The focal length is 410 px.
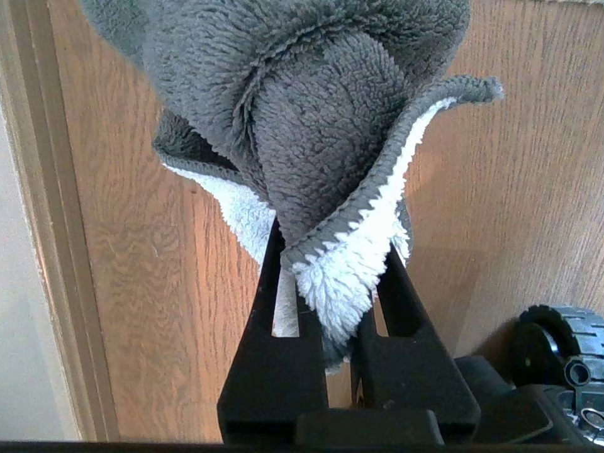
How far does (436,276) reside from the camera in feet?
1.749

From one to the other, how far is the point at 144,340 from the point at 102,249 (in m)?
0.148

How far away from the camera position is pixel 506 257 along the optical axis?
523mm

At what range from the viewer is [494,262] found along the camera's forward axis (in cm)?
52.5

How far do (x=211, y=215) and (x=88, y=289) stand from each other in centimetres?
18.9

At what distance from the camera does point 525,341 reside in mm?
528

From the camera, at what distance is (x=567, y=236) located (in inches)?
20.12

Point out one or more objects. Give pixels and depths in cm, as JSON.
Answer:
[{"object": "black ridged wheel", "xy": [579, 342], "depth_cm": 44.7}]

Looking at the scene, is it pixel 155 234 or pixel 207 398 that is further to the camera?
pixel 207 398

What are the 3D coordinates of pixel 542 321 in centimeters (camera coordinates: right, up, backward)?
(29.2, -11.6, -50.5)

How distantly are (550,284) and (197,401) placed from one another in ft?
1.733

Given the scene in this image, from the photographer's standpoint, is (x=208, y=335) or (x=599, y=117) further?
(x=208, y=335)

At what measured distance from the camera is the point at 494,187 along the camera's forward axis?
19.01 inches

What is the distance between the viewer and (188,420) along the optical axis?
2.097 feet

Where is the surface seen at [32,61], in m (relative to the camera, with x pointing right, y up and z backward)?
(-0.252, 0.154, -0.376)

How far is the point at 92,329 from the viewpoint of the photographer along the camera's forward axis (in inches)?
20.93

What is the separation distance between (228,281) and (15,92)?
30.3cm
